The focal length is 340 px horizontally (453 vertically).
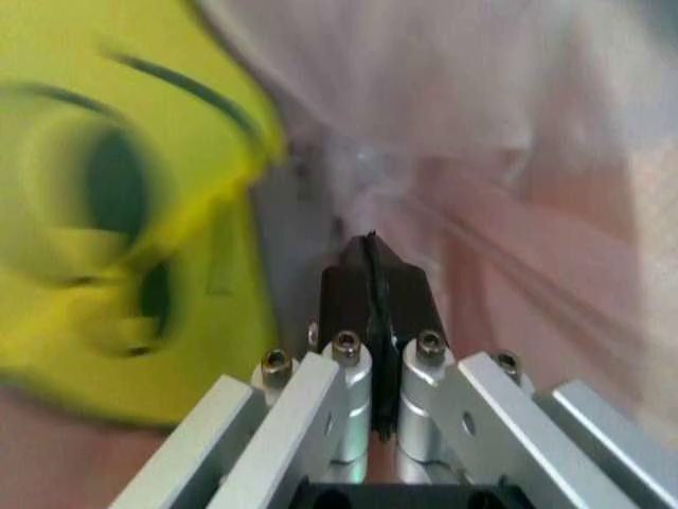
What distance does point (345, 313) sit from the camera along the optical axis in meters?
0.103

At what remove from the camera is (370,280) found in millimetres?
114

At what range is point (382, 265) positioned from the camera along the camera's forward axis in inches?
4.60

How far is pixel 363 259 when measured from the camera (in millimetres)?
123

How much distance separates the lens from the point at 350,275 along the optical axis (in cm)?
11.5
